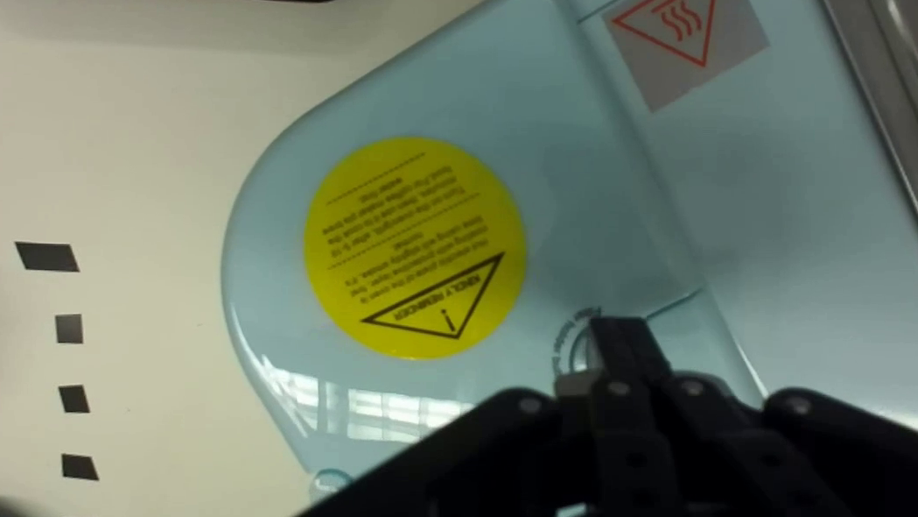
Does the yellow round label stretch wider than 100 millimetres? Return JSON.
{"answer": false}

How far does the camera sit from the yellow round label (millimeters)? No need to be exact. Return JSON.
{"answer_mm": 181}

